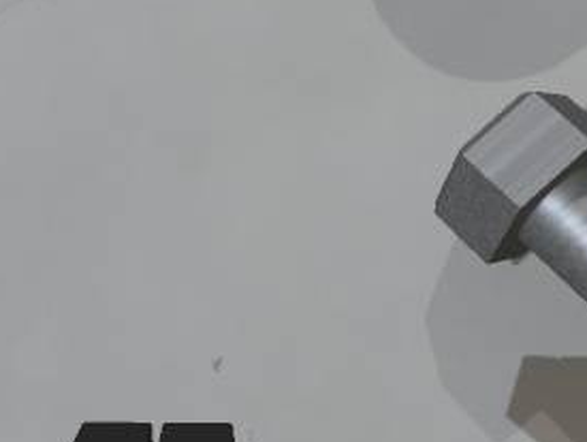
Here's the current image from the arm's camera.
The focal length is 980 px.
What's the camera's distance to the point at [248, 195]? around 230 millimetres
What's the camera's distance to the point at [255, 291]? around 222 millimetres
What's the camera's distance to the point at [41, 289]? around 234 millimetres
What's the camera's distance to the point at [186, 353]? around 220 millimetres
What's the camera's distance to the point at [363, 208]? around 222 millimetres
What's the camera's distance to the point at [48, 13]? around 259 millimetres
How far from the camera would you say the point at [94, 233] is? around 235 millimetres
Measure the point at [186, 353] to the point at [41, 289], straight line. around 41 millimetres
